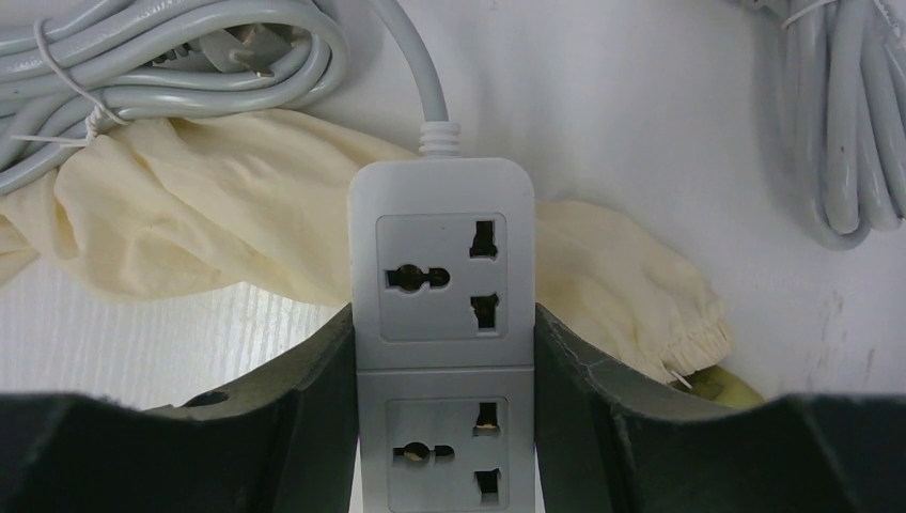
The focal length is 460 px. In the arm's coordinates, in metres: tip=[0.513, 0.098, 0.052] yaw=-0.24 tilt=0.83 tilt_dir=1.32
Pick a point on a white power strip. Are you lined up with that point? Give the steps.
White power strip: pixel (441, 211)
Spot straight below the gripper: (445, 310)
Offset right in the picture ≈ -0.001 m
Offset up in the picture ≈ 0.031 m
Picture right, in the arm's axes = (cos(yaw), sin(yaw)) = (cos(-0.24), sin(-0.24)) = (0.971, -0.238)
Picture up, in the arm's axes = (-sin(yaw), cos(yaw)) = (0.238, 0.971)
Move = offset right × picture right + offset up × picture up = -0.001 × (0.971, -0.238) + 0.031 × (0.238, 0.971) = (0.006, 0.030) m
Goal = tip + move = (0.513, 0.098) + (0.006, 0.030) = (0.519, 0.128) m
Length of the move = √(0.006² + 0.030²) = 0.031 m
Lined up (within 0.02 m)? 0.031 ≥ 0.02, so no
